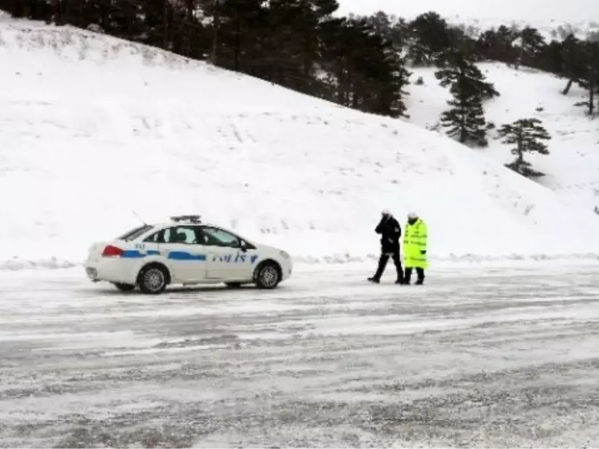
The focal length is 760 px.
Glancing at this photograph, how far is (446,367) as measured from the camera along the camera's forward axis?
8.15 metres

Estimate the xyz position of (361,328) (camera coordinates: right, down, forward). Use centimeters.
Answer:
(88, 146, 1067)

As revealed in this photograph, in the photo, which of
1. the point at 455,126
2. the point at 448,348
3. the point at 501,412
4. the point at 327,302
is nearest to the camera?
the point at 501,412

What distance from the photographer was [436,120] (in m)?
62.4

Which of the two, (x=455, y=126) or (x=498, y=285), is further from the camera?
(x=455, y=126)

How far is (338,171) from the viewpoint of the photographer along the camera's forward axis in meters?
29.7

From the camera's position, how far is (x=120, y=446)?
5.39 metres

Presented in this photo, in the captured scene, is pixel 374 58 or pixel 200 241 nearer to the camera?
pixel 200 241

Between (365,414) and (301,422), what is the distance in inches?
23.0

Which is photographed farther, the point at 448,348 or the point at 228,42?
the point at 228,42

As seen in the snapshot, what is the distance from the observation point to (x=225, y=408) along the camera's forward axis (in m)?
6.38

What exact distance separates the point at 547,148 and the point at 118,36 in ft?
104

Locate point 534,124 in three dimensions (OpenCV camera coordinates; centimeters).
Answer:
(1890, -810, 6070)

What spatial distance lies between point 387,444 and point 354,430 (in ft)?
1.36

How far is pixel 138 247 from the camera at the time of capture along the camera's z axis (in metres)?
14.4

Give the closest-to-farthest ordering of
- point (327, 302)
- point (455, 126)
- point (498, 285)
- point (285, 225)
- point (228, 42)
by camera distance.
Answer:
point (327, 302) → point (498, 285) → point (285, 225) → point (228, 42) → point (455, 126)

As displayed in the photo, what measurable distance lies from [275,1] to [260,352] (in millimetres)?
38962

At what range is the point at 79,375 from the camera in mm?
7499

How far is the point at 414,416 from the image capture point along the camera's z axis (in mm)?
6225

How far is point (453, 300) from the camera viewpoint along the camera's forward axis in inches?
556

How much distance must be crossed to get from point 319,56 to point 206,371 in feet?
146

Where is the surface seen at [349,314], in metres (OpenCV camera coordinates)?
(0.79, 1.43, 11.97)

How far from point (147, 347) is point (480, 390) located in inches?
156
